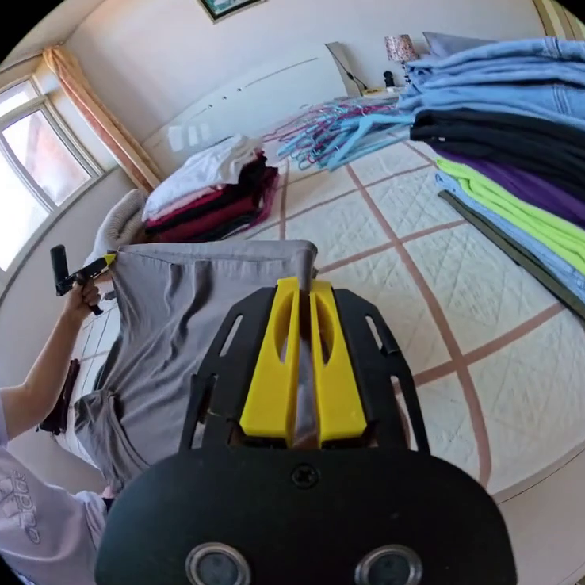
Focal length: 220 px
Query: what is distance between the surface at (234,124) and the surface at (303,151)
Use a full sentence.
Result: The Euclidean distance from the surface at (234,124) to the surface at (303,151) measures 145.6 centimeters.
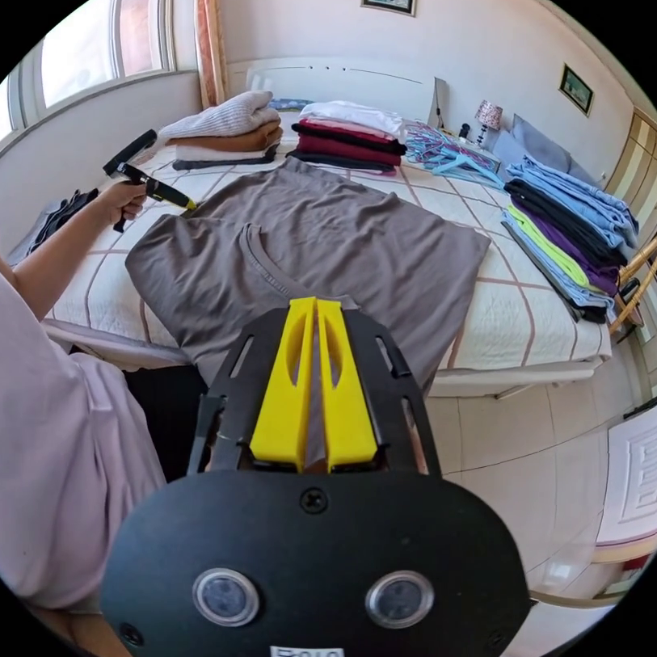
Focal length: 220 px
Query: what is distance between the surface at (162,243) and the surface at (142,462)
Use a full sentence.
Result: The Euclidean distance from the surface at (162,243) to the surface at (142,462) measures 35.4 centimeters.
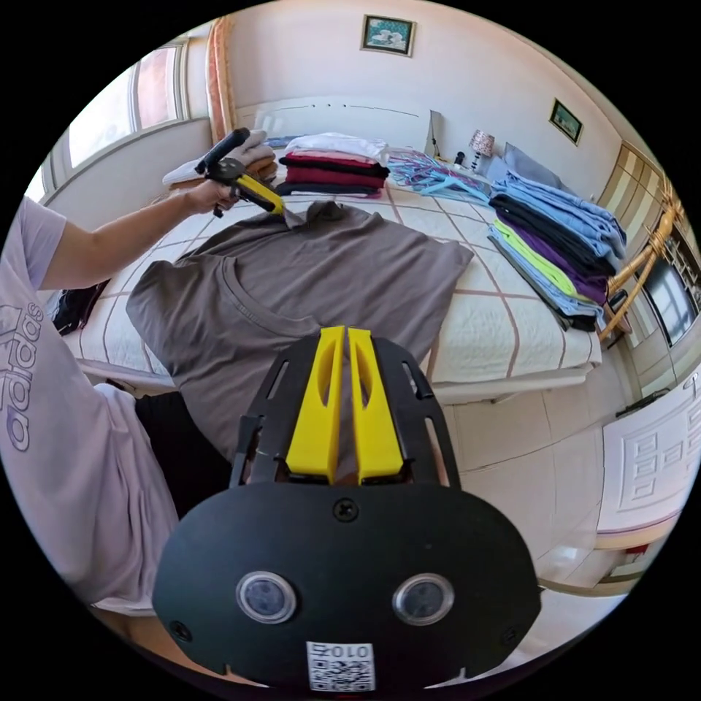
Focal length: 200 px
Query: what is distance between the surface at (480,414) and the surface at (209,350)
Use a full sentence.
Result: The Euclidean distance from the surface at (480,414) to the surface at (209,350) measures 103.2 centimeters.
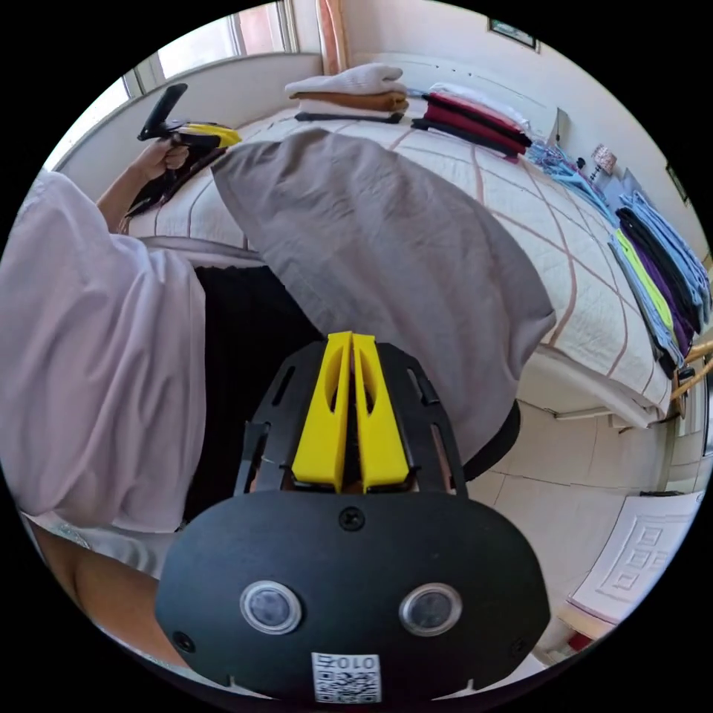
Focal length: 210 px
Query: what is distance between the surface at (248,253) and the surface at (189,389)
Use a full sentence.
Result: The Euclidean distance from the surface at (248,253) to the surface at (189,389) measures 28.0 centimeters.
